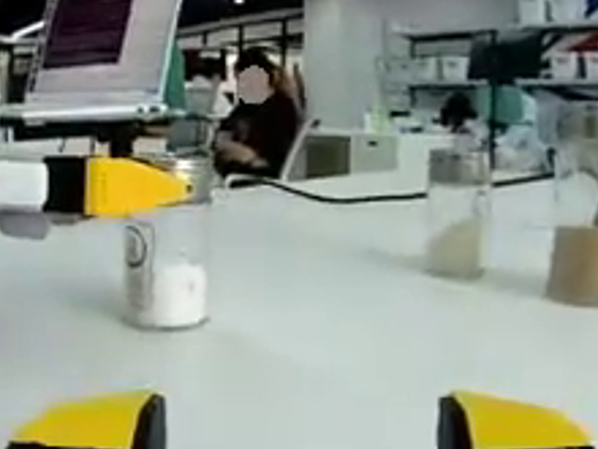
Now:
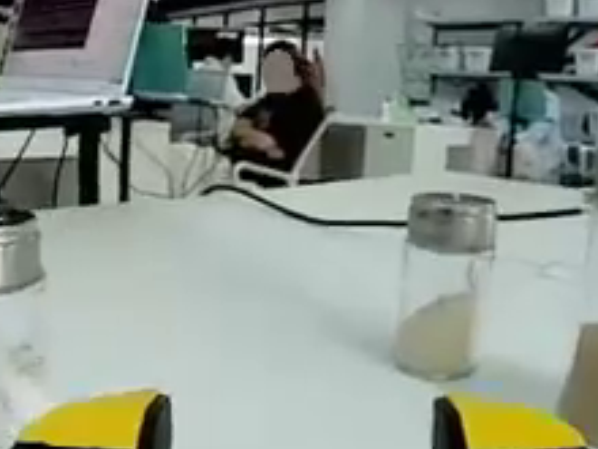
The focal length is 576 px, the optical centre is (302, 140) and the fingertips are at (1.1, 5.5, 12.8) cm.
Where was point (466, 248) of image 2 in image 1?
[472, 182]
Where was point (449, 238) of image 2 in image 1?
[459, 175]
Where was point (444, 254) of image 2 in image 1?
[456, 187]
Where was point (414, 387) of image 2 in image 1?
[435, 296]
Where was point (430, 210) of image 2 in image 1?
[444, 157]
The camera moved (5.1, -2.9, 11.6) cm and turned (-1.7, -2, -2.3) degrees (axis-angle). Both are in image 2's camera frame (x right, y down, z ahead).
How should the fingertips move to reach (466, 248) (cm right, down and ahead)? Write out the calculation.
In image 1: (472, 182)
Lens distortion: small
Corrected for the turn = (472, 182) rotated by (1.7, 2, 2.3) degrees = (492, 172)
Shift in y = 172 − 248 = -76 px
Pixels from centre = 172 − 140 = 32 px
Depth = (focal length × move down − pixels from centre × move ahead) ÷ shift = (576 × (-2.9) − 32 × 11.6) ÷ (-76) = (-1670.4 − 371.2) ÷ (-76) = -2041.6 ÷ (-76) = 26.9 cm
Right of the camera ≈ 8.0 cm
Down from the camera ≈ 5.3 cm
Offset = (right, down, depth) − fingertips = (8.0, 5.3, 26.9) − (1.1, 5.5, 12.8) = (6.9, -0.2, 14.1) cm
Between the fingers? no
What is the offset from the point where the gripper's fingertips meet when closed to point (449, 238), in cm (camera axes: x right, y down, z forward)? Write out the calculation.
In image 1: (459, 175)
Lens distortion: small
Corrected for the turn = (459, 175) rotated by (1.7, 2, 2.3) degrees = (479, 165)
Shift in y = 165 − 238 = -73 px
Pixels from centre = 165 − 140 = 25 px
Depth = (focal length × move down − pixels from centre × move ahead) ÷ shift = (576 × (-2.9) − 25 × 11.6) ÷ (-73) = (-1670.4 − 290) ÷ (-73) = -1960.4 ÷ (-73) = 26.9 cm
Right of the camera ≈ 7.1 cm
Down from the camera ≈ 4.7 cm
Offset = (right, down, depth) − fingertips = (7.1, 4.7, 26.9) − (1.1, 5.5, 12.8) = (6.0, -0.8, 14.1) cm
Between the fingers? no
